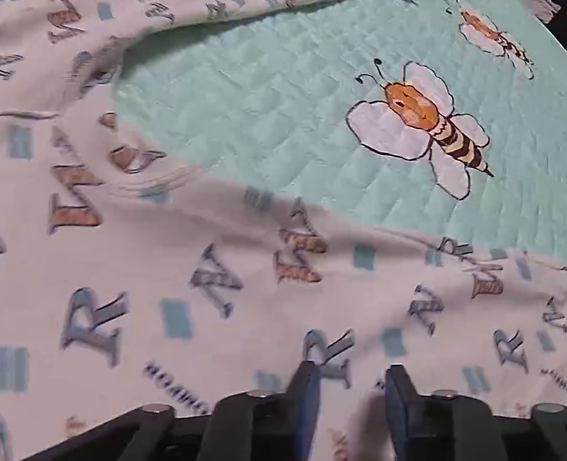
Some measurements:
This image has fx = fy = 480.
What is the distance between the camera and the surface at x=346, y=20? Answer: 0.361 m
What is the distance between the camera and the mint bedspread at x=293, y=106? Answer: 0.248 m
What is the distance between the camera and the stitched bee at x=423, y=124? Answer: 0.296 m
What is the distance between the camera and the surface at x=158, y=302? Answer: 0.146 m
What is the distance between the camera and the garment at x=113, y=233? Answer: 0.153 m
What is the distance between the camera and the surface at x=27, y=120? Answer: 0.160 m
